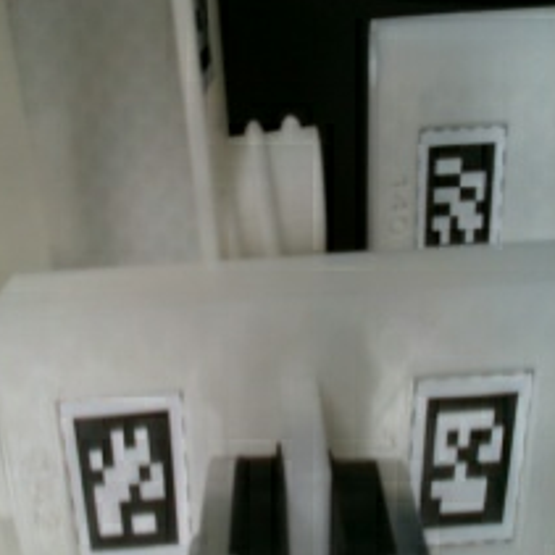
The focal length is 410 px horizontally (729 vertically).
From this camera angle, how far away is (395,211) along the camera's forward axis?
0.452 ft

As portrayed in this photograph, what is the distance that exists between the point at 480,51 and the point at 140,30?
103 mm

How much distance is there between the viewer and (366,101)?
131 millimetres

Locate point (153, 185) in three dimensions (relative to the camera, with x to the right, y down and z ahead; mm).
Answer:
(-40, -17, 135)

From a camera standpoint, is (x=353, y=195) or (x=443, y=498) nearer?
(x=443, y=498)

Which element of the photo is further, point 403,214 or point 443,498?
point 403,214

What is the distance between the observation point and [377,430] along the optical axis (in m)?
0.082

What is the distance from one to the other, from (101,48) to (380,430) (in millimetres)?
103

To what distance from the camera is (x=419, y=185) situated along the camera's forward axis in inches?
5.34

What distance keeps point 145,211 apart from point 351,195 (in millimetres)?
68

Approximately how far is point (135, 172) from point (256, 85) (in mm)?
42

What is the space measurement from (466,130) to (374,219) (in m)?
0.032

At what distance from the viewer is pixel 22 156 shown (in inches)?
5.18

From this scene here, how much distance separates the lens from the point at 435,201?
0.137 m

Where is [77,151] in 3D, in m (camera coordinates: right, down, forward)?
(-0.064, -0.023, 0.133)

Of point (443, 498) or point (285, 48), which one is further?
point (285, 48)

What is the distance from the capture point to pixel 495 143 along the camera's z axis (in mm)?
132

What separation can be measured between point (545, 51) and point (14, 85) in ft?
0.534

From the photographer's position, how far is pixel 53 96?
0.129m

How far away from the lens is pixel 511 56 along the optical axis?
12.7cm

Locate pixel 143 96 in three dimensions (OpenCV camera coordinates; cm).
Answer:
(-4.2, -3.2, 12.9)
